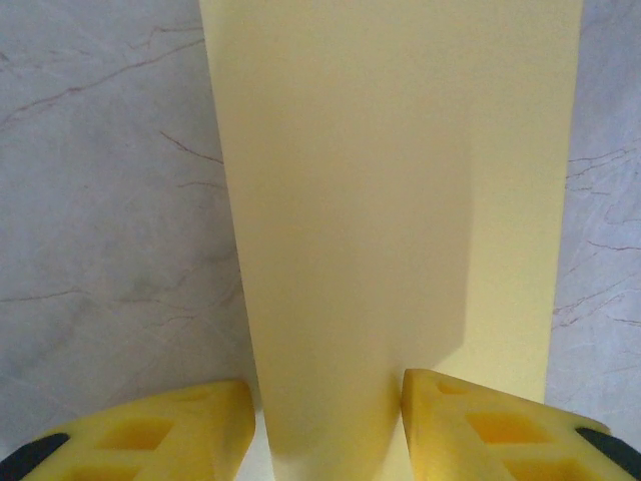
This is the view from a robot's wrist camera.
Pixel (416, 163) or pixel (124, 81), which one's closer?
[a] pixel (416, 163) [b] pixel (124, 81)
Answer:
b
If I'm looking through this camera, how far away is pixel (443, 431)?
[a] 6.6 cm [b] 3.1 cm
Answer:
a
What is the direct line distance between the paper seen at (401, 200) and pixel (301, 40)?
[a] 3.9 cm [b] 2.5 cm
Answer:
a
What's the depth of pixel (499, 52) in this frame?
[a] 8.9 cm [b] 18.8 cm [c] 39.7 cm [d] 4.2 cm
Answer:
a
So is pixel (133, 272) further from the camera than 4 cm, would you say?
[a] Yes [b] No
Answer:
a
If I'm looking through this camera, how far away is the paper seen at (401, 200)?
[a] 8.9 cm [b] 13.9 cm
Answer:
a
